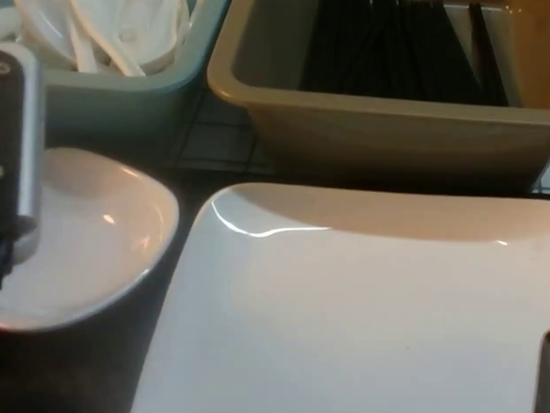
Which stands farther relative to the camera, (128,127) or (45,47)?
(45,47)

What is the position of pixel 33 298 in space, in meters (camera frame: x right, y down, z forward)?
(-0.129, 0.049, 0.446)

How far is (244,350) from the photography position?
0.417m

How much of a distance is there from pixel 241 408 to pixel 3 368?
0.404ft

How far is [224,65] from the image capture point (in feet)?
1.484

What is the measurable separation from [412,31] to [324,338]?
1.000 feet

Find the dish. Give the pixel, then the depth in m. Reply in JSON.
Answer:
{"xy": [94, 244], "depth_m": 0.471}

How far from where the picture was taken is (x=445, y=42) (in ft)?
1.997

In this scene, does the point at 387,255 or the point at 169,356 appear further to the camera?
the point at 387,255

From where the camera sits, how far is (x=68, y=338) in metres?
0.430

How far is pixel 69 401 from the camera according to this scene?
1.322 feet

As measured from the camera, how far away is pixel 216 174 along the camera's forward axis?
499 millimetres

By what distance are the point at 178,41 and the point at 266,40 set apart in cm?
8.2

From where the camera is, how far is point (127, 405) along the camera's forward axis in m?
0.399

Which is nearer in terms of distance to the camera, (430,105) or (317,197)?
(430,105)

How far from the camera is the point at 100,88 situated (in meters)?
0.443

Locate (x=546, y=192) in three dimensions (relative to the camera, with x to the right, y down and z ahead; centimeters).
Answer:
(17.4, -0.9, 50.1)

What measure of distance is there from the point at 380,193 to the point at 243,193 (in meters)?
0.080
